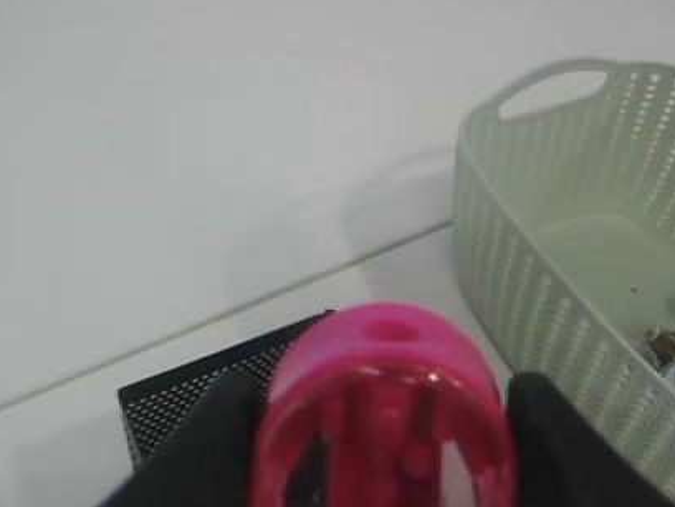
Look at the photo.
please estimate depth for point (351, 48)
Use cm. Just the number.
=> 56.1
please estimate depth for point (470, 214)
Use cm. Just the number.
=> 35.9
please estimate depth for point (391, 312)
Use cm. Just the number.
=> 11.2
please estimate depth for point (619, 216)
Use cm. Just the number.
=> 45.5
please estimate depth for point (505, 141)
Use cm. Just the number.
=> 39.7
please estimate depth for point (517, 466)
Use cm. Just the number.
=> 10.5
